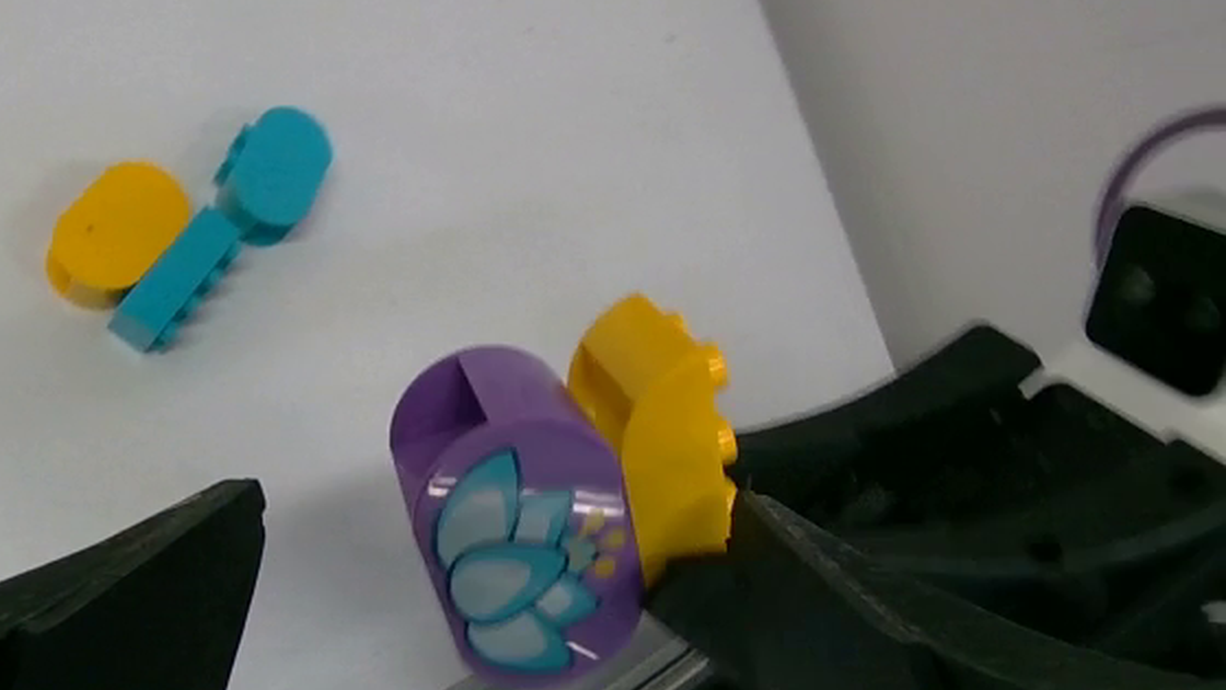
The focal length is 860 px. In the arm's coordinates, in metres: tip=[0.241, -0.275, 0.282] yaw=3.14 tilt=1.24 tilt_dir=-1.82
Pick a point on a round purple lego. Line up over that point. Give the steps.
Round purple lego: at (515, 546)
Where the gripper would land: (490, 507)
Offset right in the picture ≈ 0.005 m
Offset up in the picture ≈ -0.007 m
Picture right, in the arm's axes = (cos(yaw), sin(yaw)) = (cos(3.14), sin(3.14)) = (-1.000, 0.002)
Picture up, in the arm's axes = (-sin(yaw), cos(yaw)) = (-0.002, -1.000)
Move = offset right × picture right + offset up × picture up = 0.005 × (-1.000, 0.002) + (-0.007) × (-0.002, -1.000) = (-0.005, 0.007) m
Goal = tip + move = (0.241, -0.275) + (-0.005, 0.007) = (0.236, -0.268) m
Distance to move = √((-0.005)² + 0.007²) = 0.009 m
Already lined up (within 0.02 m)? 0.009 < 0.02, so yes
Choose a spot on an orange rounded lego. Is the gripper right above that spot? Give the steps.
Orange rounded lego: at (117, 228)
Where the gripper would land: (490, 507)
Offset right in the picture ≈ -0.036 m
Offset up in the picture ≈ 0.142 m
Picture right, in the arm's axes = (cos(yaw), sin(yaw)) = (cos(3.14), sin(3.14)) = (-1.000, 0.002)
Picture up, in the arm's axes = (-sin(yaw), cos(yaw)) = (-0.002, -1.000)
Move = offset right × picture right + offset up × picture up = -0.036 × (-1.000, 0.002) + 0.142 × (-0.002, -1.000) = (0.036, -0.142) m
Goal = tip + move = (0.241, -0.275) + (0.036, -0.142) = (0.277, -0.417) m
Distance to move = √(0.036² + (-0.142)²) = 0.146 m
Lined up (within 0.02 m)? 0.146 ≥ 0.02, so no
